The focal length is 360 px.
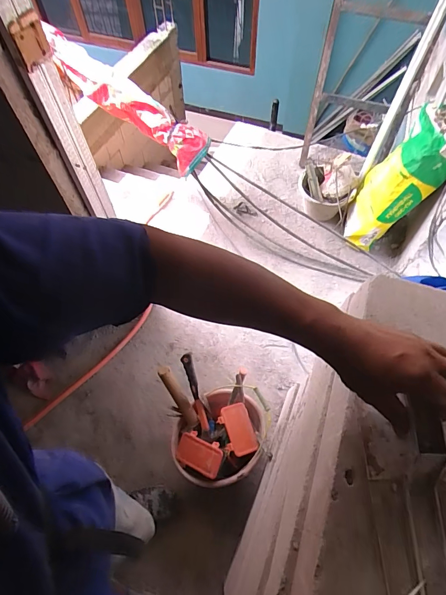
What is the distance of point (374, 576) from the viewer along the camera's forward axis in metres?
0.366

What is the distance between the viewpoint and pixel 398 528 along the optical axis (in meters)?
0.376

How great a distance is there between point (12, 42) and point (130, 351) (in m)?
1.063

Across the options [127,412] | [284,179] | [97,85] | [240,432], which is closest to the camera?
[240,432]

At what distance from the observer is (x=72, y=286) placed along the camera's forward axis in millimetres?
276

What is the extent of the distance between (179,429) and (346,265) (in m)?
0.987

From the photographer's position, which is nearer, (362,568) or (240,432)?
(362,568)

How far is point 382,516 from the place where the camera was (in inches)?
15.17

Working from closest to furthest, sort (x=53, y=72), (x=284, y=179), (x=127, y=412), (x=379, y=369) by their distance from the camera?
1. (x=379, y=369)
2. (x=53, y=72)
3. (x=127, y=412)
4. (x=284, y=179)

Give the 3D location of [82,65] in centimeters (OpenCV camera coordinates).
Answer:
(-59.8, -98.7, 152.2)

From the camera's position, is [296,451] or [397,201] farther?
[397,201]

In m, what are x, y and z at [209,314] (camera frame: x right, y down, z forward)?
(-0.014, 0.018, 0.383)

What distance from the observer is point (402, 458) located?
0.396 metres

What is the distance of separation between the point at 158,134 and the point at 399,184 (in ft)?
3.343

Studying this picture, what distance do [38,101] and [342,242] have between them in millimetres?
1329

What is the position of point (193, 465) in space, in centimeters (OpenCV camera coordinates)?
(-8.4, 48.5, 103.3)

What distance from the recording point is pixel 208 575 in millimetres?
1081

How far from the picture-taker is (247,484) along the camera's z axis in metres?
1.215

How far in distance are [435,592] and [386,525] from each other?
0.214 feet

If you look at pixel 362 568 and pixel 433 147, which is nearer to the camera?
pixel 362 568

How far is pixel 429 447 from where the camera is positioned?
1.184 feet

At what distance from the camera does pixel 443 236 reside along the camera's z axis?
1280 mm

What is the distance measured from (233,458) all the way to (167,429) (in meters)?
0.308
